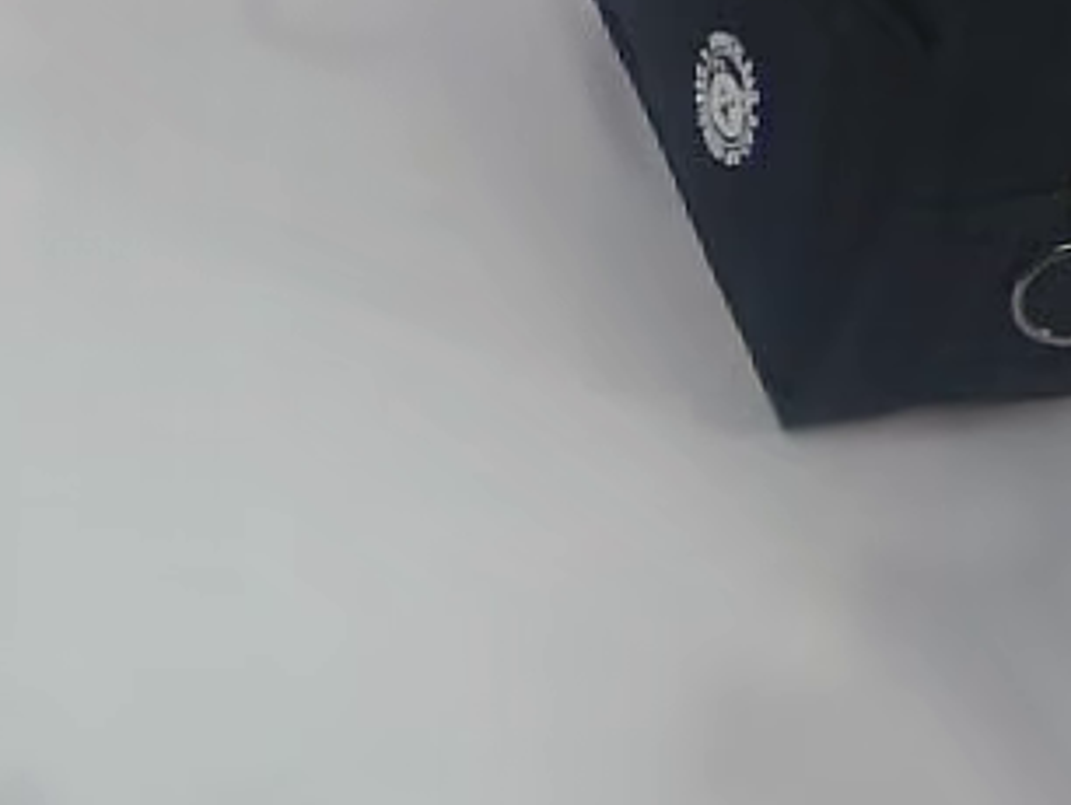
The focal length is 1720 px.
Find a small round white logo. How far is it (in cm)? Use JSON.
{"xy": [733, 103], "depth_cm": 40.7}
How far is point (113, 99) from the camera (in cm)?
48.5
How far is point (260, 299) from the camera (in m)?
0.442
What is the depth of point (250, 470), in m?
0.410
